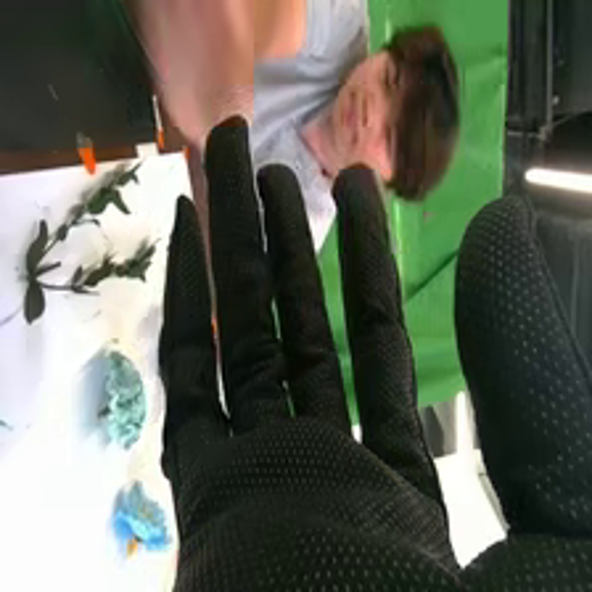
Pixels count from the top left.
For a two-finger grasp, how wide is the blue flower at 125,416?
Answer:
2.8 centimetres
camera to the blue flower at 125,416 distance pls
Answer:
23.5 centimetres
